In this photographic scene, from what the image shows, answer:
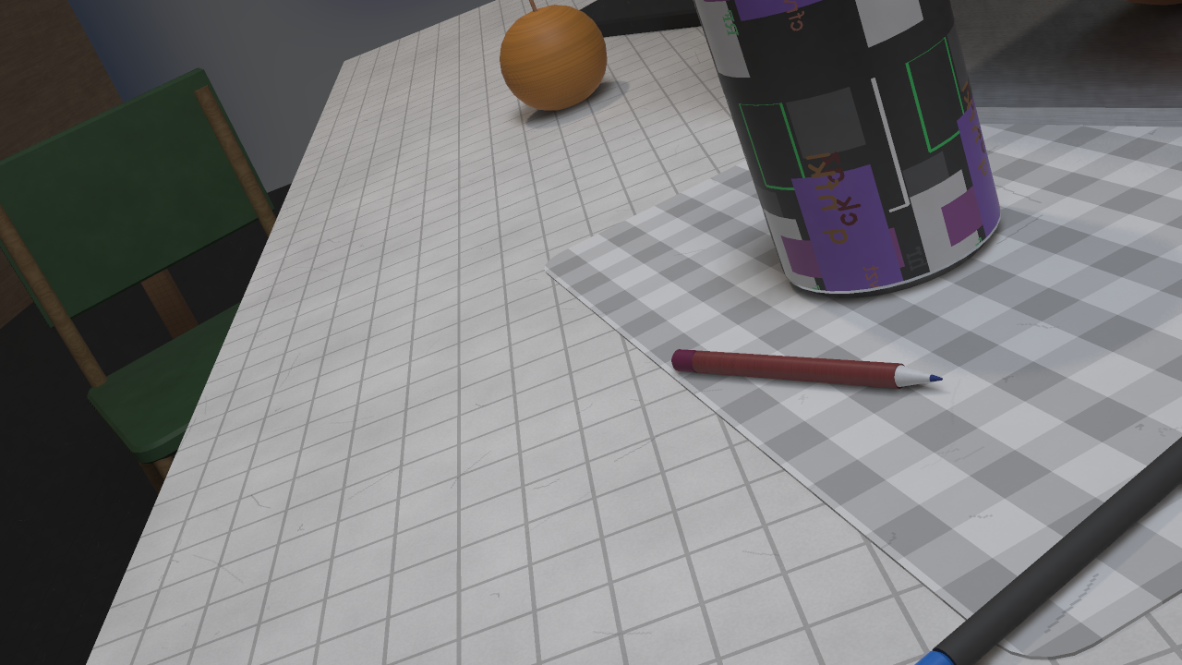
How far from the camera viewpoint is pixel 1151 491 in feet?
0.865

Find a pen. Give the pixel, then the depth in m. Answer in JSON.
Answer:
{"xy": [801, 368], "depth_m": 0.362}

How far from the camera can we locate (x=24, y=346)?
14.000 ft

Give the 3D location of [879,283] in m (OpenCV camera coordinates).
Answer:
(0.090, -0.015, 0.389)

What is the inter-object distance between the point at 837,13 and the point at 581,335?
0.155m

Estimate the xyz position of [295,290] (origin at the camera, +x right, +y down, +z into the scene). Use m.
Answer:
(-0.149, -0.021, 0.626)

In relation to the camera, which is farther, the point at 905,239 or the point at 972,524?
the point at 905,239

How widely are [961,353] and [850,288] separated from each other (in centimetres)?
5.4

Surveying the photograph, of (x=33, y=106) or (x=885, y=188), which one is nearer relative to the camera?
(x=885, y=188)

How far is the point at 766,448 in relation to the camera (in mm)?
342

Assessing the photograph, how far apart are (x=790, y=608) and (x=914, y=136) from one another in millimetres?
157

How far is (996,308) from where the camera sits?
363 mm

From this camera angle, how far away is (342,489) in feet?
1.360

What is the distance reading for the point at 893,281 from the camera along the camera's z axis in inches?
15.28

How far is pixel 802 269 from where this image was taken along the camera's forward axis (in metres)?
0.404

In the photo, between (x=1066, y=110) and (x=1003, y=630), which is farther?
(x=1066, y=110)

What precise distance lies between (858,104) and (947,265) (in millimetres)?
61

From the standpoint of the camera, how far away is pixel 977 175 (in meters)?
0.387
